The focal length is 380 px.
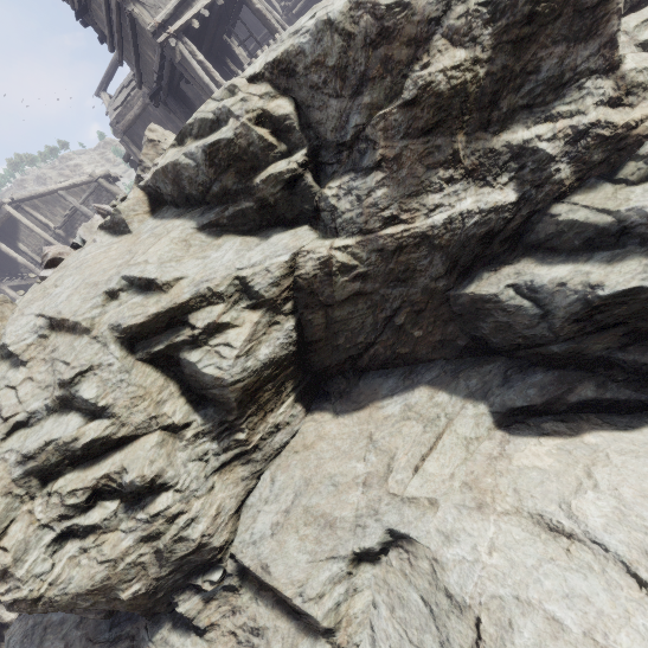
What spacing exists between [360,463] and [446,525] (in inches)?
49.2

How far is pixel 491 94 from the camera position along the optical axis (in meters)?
4.04

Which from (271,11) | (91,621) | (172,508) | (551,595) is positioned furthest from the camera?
(271,11)

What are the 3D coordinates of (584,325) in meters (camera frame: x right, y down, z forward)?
(2.87, 0.02, 4.23)

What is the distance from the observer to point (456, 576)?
371cm

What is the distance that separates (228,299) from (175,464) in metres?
2.13

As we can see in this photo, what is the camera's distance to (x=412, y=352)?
5.39 metres

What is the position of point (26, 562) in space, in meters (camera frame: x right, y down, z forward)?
(-3.45, 2.77, 4.25)

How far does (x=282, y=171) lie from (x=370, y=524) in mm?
4370

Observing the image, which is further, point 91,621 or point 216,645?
point 91,621

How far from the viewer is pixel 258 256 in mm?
4769

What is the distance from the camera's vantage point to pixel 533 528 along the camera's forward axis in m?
3.74

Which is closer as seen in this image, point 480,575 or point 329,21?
point 480,575

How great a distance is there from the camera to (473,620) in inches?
135

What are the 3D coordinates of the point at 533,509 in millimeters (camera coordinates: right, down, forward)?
(2133, 1902, 3827)

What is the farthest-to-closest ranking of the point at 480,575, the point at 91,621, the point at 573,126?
1. the point at 91,621
2. the point at 573,126
3. the point at 480,575

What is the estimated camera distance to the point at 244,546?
4850mm

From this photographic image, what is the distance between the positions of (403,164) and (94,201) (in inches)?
1168

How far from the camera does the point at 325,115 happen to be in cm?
471

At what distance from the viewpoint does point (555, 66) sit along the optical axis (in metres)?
3.99

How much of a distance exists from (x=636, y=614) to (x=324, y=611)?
292 centimetres

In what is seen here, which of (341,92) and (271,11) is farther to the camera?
(271,11)

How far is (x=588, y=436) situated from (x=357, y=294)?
3151mm
